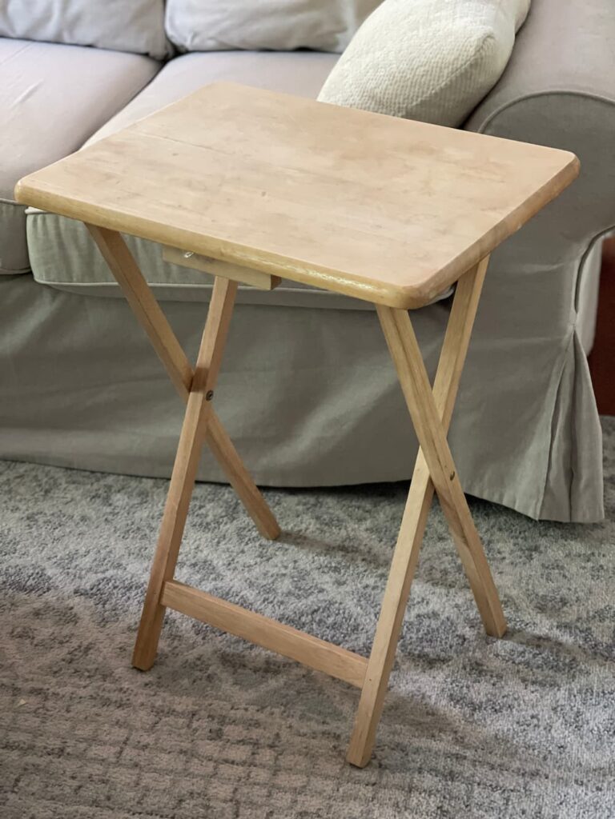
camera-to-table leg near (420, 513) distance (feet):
5
